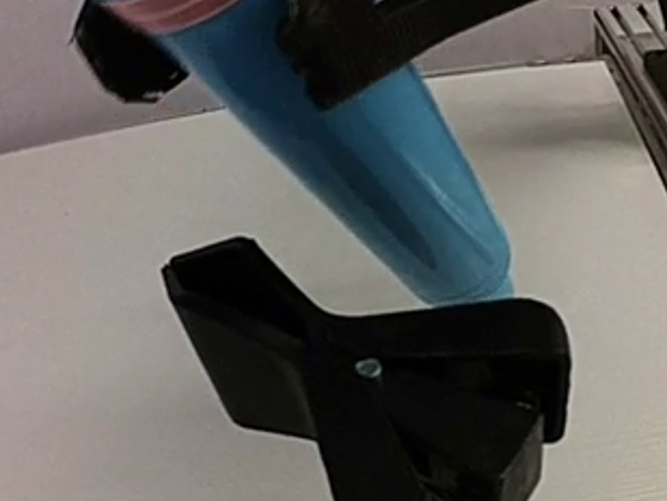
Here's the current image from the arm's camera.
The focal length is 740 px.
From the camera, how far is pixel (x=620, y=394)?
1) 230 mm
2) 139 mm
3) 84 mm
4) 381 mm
4

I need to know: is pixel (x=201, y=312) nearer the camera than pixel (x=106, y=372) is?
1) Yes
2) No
1

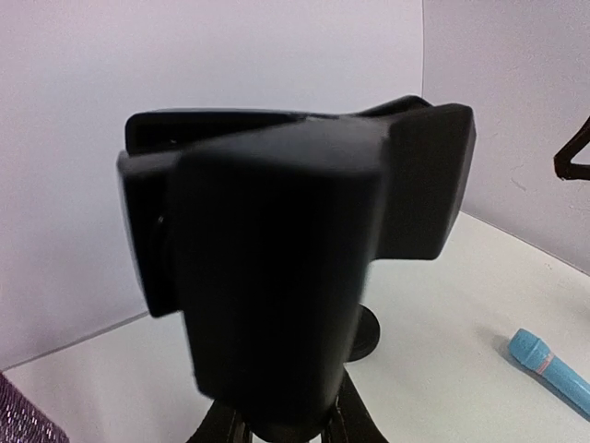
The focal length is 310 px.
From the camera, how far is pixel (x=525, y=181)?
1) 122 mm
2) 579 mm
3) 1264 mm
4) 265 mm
2

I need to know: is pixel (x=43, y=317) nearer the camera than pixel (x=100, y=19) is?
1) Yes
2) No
2

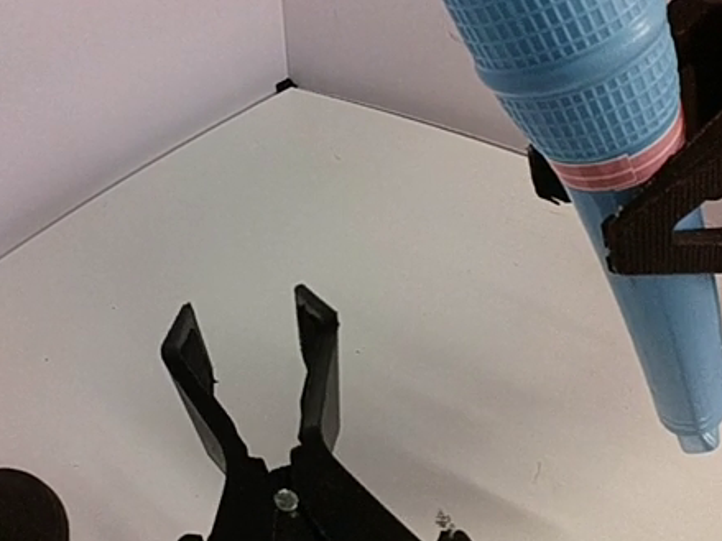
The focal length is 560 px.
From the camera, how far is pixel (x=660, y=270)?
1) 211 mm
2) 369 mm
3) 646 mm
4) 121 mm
4

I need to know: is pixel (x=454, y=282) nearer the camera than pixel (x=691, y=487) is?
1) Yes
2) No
2

